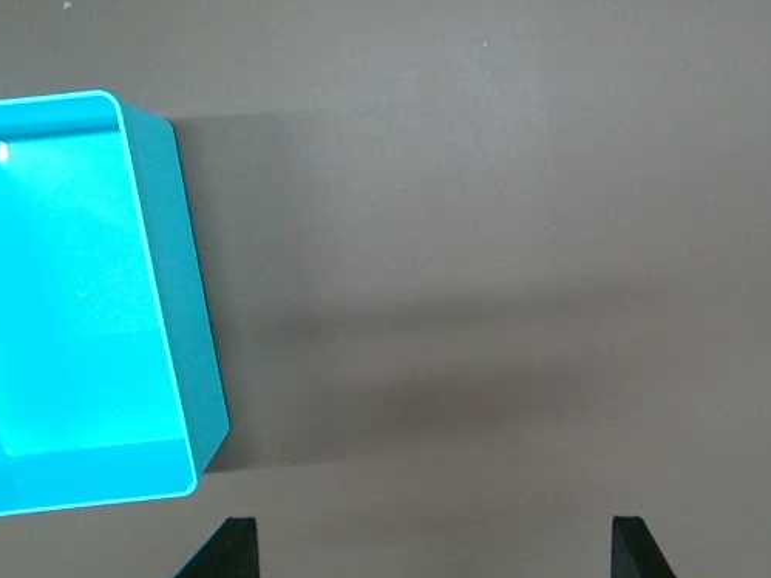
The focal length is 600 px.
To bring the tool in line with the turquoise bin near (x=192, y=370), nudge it left.
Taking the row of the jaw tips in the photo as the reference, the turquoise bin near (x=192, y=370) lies above it.
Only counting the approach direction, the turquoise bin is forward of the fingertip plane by 34.2 centimeters.
